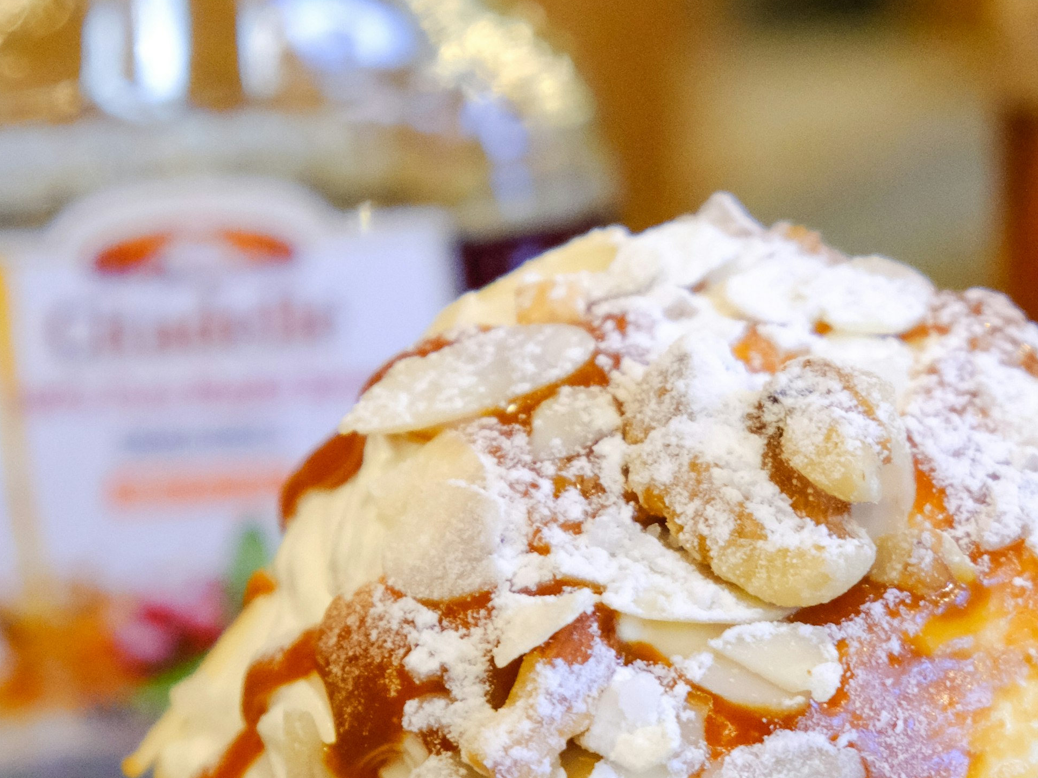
Question: I'd like the real length of the chopped nut near <734, 481>, please.
Answer: Approximately 0.025 metres

